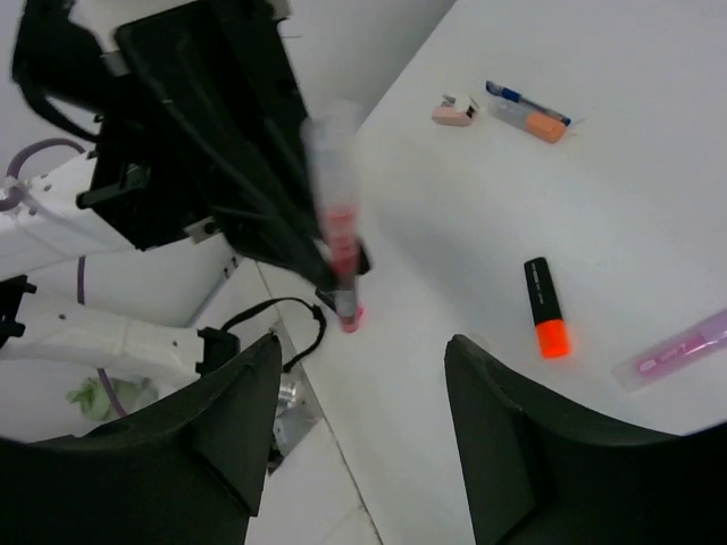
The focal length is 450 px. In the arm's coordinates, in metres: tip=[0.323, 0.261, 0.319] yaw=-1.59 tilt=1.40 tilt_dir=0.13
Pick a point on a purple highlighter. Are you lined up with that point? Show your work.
Purple highlighter: pixel (702, 340)
Where the gripper would land if lowered straight down: (615, 441)
Error right in the image ≈ 0.084 m
Error up in the image ≈ 0.068 m
Image right, in the arm's axes = (cos(yaw), sin(yaw)) = (cos(-1.59), sin(-1.59)) = (-0.019, -1.000)
Image up, in the arm's axes = (-sin(yaw), cos(yaw)) = (1.000, -0.019)
Move = error right × image right + error up × image up = 0.084 × (-0.019, -1.000) + 0.068 × (1.000, -0.019) = (0.066, -0.085) m
New position = tip + move = (0.323, 0.261) + (0.066, -0.085) = (0.389, 0.176) m
Distance to move = √(0.066² + (-0.085)²) = 0.108 m
Lined up (within 0.02 m)? 0.108 ≥ 0.02, so no
